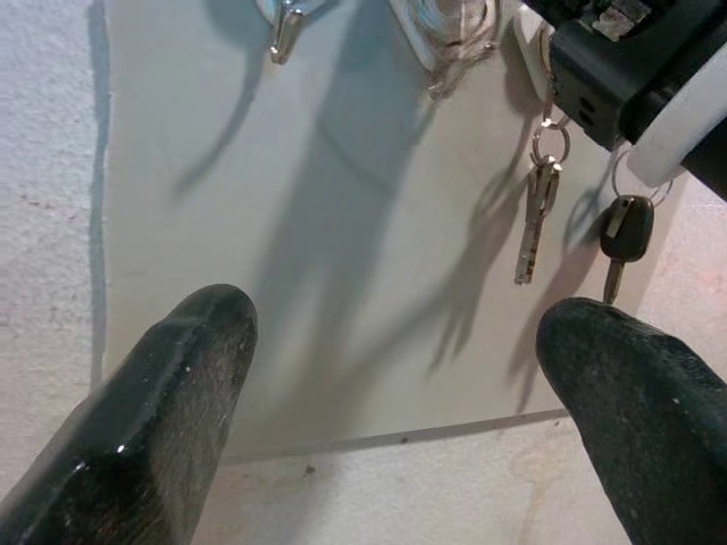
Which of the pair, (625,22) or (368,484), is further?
(368,484)

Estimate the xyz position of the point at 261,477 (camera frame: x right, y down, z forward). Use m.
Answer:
(-0.055, 0.102, 0.230)

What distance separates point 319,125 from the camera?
6.99 inches

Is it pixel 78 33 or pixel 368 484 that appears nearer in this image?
pixel 78 33

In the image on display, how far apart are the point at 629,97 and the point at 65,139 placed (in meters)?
0.167

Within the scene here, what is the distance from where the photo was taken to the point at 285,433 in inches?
8.85

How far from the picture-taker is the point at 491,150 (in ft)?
0.698

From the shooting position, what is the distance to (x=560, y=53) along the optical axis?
0.386ft

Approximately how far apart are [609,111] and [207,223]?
137 millimetres

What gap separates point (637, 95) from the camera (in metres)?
0.107

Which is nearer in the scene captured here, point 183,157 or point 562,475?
point 183,157

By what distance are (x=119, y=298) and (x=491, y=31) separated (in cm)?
18.4

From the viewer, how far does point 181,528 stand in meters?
0.067

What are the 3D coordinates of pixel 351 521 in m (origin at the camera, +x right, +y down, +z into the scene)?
(-0.012, 0.144, 0.268)

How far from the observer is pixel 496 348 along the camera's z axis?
261 millimetres

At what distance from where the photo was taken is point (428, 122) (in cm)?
19.5

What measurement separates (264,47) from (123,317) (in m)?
0.113
